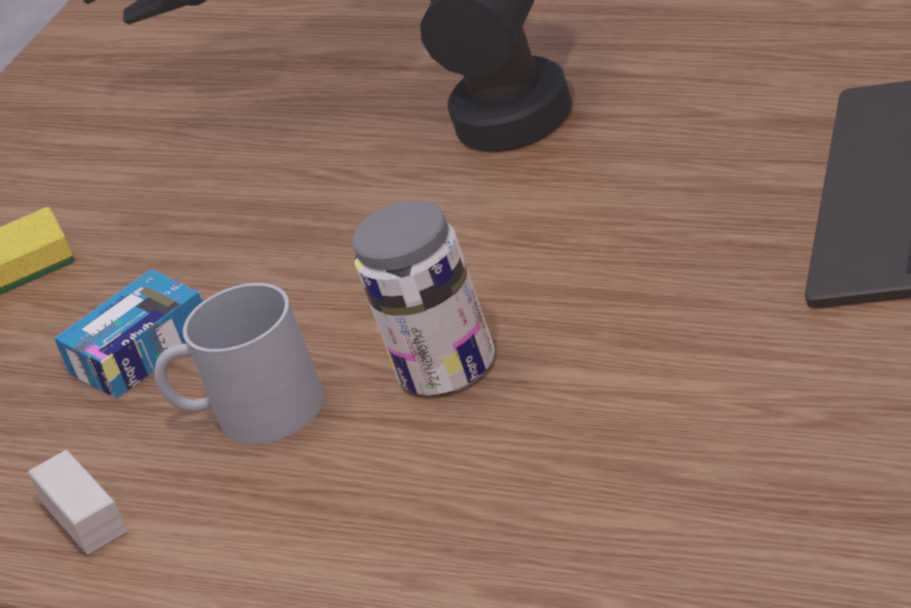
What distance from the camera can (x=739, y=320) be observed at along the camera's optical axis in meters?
2.676

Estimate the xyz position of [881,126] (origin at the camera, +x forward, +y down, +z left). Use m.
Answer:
(2.820, -0.149, -0.358)

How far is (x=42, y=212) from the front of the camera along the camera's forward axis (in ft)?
10.036

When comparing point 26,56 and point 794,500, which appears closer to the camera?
point 794,500

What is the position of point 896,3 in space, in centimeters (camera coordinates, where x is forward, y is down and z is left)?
(299.5, -26.8, -39.4)

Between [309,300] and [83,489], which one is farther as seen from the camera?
[309,300]

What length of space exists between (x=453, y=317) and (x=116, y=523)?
1.031 ft

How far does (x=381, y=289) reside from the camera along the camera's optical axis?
2.649 metres

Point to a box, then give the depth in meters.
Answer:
[128,332], 2.838 meters

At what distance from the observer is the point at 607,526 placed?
8.242 ft

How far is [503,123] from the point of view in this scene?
9.706 feet

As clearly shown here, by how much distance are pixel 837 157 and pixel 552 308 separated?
273 mm

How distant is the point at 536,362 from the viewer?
2.708m

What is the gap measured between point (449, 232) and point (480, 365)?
0.116 m

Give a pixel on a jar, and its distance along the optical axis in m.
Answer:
(422,297), 2.647 m

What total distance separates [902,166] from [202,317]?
58.9 cm

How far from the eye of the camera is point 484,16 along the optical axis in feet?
9.519

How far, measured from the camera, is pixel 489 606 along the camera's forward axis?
2.476 metres

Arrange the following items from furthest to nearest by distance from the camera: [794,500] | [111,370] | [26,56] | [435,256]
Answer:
[26,56]
[111,370]
[435,256]
[794,500]
